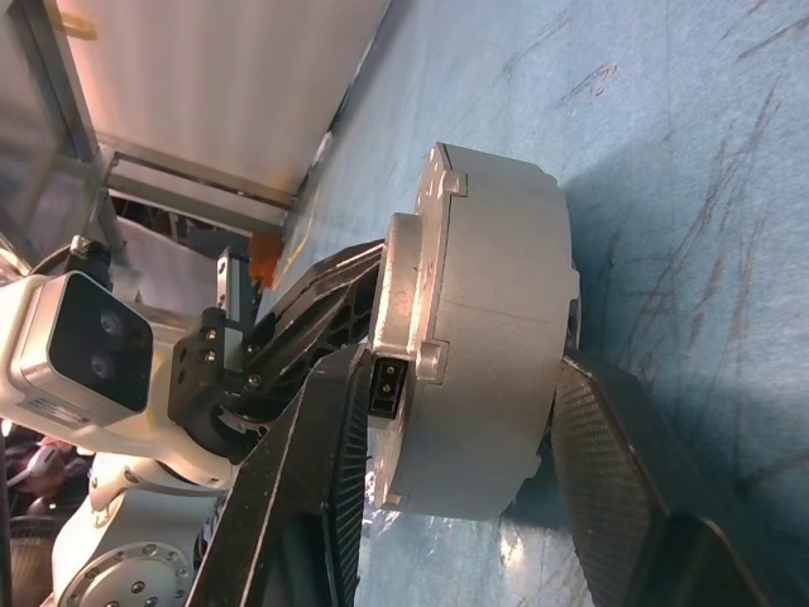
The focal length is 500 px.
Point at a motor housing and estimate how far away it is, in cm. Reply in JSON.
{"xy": [487, 343], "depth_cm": 9.3}
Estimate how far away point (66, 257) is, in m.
0.18
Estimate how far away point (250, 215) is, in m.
1.11
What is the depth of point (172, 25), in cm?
78.3
